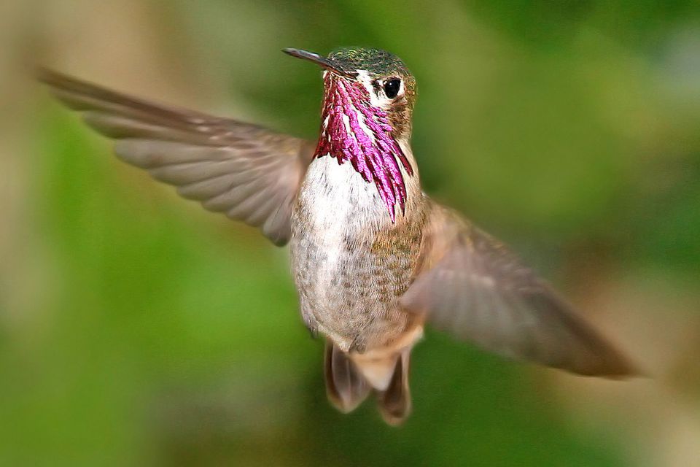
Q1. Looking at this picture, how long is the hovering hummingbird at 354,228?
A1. Somewhere around 10.3 centimeters.

